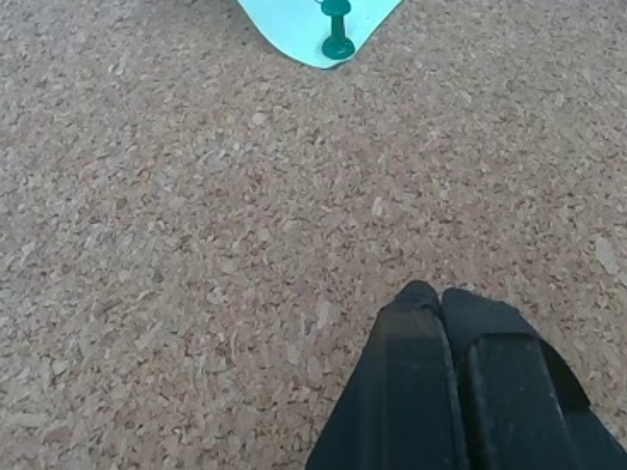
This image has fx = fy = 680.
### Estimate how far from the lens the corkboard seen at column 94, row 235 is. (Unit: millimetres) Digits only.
128

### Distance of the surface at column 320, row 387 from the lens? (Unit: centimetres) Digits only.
10.2

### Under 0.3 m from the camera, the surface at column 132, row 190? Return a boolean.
true

